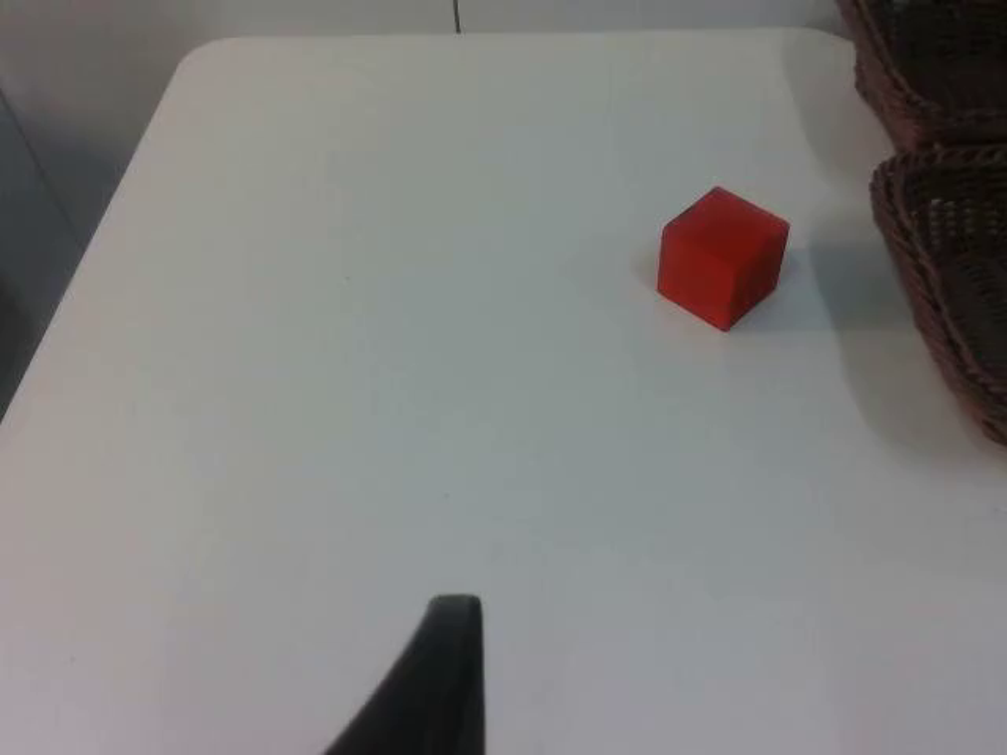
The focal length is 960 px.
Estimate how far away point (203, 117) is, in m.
0.704
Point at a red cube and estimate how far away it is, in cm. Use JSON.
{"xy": [722, 258], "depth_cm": 50.8}
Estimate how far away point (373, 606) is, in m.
0.442
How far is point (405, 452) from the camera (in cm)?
49.9
